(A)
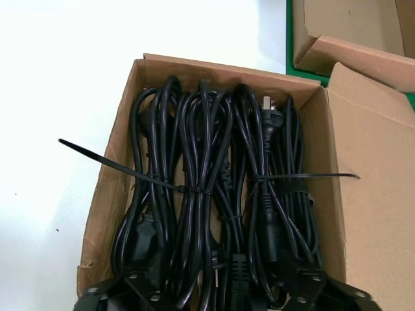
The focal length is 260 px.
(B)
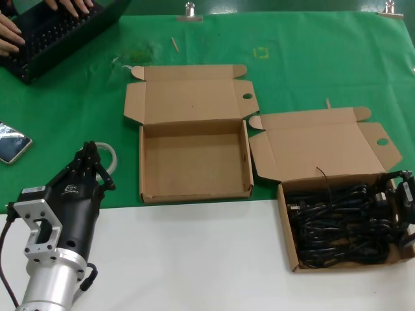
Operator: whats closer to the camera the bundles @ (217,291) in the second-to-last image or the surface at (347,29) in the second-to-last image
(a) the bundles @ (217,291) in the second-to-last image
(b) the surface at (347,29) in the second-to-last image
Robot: a
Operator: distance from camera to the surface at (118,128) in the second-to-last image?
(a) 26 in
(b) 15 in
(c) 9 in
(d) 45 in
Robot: c
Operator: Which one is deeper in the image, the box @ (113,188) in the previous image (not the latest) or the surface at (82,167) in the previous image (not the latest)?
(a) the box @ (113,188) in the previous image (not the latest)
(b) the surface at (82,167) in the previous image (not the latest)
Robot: b
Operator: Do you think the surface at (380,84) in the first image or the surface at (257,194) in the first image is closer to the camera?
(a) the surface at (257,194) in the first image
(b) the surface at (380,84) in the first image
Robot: a
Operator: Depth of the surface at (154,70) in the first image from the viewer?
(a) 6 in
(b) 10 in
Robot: b
